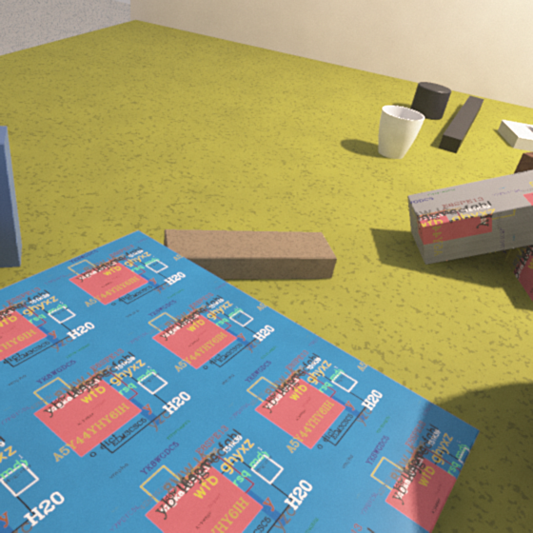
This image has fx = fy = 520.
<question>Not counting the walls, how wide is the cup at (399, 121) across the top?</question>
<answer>roughly 4.8 centimetres</answer>
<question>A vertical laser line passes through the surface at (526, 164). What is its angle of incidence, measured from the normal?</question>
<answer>roughly 90 degrees</answer>
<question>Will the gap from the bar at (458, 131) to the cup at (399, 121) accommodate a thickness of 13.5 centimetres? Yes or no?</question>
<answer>no</answer>
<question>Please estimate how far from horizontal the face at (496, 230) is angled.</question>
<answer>roughly 90 degrees</answer>
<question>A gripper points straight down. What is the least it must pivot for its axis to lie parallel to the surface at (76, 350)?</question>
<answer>roughly 90 degrees</answer>
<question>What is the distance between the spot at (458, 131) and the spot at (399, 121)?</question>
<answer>roughly 14.8 centimetres</answer>
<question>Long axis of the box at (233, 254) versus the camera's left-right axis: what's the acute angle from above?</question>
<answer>roughly 13 degrees</answer>
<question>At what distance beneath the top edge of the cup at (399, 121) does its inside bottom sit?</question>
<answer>roughly 4.5 centimetres</answer>
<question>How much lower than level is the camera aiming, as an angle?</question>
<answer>roughly 34 degrees</answer>
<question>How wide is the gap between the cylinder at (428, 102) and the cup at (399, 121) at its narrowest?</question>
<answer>roughly 17.2 centimetres</answer>
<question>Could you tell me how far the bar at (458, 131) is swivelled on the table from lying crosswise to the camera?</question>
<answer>roughly 64 degrees</answer>
